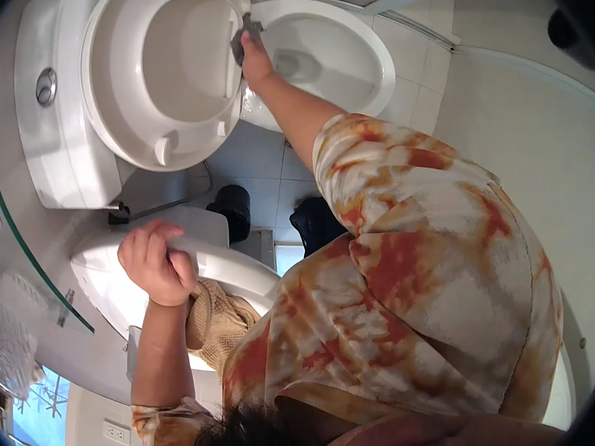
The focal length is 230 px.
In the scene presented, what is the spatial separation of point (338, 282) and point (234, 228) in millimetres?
751

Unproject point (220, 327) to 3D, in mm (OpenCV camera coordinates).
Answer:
(-202, 279, 539)

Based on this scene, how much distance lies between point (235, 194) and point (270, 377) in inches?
40.00

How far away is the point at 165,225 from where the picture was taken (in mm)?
242

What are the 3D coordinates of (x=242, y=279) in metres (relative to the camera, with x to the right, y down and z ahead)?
(-0.073, 0.076, 0.291)

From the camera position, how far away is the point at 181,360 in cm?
24.3

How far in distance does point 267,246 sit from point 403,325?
106.6cm

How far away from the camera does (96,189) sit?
0.186m

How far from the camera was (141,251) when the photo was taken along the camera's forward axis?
0.714ft

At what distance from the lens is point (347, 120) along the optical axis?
257 mm

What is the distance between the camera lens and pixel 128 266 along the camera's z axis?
0.227 m

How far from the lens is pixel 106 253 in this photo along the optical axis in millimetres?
245

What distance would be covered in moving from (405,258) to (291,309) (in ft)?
0.410

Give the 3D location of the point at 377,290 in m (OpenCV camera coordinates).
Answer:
(0.053, 0.045, 0.141)

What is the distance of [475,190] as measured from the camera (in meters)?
0.112

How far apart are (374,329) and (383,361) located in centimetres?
2.4

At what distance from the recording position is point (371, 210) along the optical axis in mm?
172
